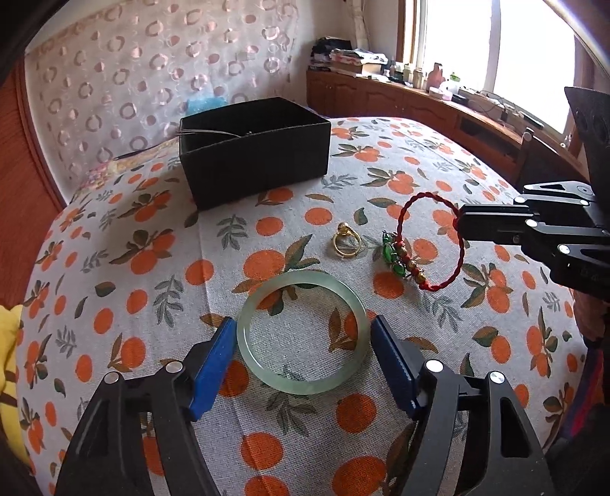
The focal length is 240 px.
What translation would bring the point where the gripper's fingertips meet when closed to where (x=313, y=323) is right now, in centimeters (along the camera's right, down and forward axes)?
(0.5, 0.1, -0.2)

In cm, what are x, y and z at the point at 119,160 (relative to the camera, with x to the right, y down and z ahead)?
(-104.2, -55.9, 92.6)

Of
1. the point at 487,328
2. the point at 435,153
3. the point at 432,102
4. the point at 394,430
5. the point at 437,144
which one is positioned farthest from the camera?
the point at 432,102

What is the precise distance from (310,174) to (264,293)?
128mm

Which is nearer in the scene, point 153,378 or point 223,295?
point 153,378

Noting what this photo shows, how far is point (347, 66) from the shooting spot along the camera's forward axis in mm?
1334

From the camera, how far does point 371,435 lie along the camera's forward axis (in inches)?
3.49

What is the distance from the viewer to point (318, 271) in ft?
0.494

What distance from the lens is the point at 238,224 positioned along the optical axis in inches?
6.98

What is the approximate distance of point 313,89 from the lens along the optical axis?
1764mm

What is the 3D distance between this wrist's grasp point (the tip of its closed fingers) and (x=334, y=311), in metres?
0.018

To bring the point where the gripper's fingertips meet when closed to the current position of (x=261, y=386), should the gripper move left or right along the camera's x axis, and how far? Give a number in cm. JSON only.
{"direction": "left", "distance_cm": 2.2}

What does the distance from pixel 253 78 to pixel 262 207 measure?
81.46 inches

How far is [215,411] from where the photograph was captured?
0.095m

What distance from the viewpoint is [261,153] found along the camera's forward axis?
0.172m

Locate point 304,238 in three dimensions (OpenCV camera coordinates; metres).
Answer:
(0.000, -0.015, 0.168)

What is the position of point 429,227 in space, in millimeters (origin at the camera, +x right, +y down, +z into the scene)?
(107, -27, 179)

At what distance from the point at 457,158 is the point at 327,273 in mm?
307

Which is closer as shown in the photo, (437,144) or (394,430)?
(394,430)

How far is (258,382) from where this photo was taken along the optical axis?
0.107 meters

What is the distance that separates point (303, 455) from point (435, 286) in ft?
0.424

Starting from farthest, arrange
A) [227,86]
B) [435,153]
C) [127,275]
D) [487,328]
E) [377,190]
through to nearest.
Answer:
[227,86] > [435,153] > [377,190] > [127,275] > [487,328]

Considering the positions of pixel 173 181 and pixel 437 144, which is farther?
pixel 437 144

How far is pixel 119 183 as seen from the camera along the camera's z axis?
9.20 inches

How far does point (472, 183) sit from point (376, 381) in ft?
0.908

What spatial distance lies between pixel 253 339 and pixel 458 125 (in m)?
1.390

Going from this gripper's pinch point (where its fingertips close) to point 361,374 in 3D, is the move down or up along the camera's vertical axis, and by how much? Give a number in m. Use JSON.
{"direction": "down", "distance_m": 0.025}
